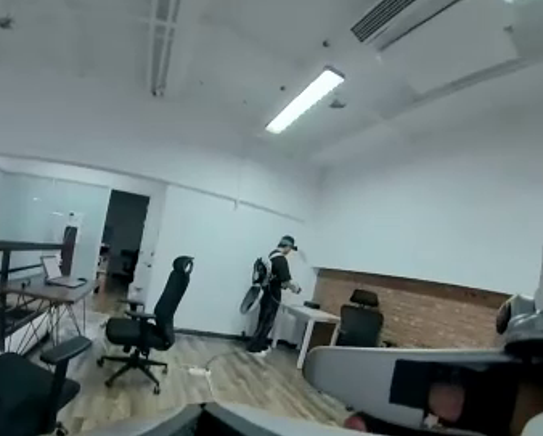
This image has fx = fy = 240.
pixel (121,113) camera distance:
306.4 cm
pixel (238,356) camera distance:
275.0 cm
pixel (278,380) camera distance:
233.9 cm
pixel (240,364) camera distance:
250.9 cm
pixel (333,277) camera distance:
375.2 cm
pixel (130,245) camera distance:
448.2 cm
